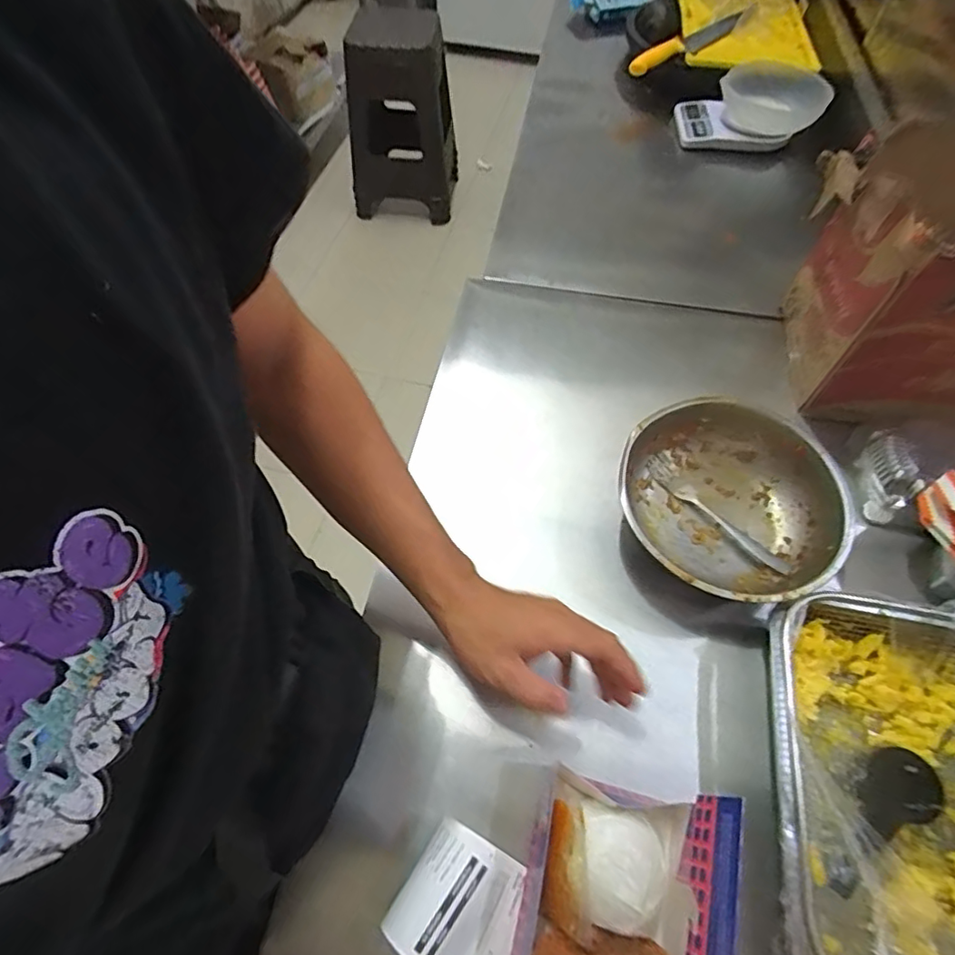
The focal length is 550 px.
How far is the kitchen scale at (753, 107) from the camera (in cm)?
102.7
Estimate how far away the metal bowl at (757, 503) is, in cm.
58.6
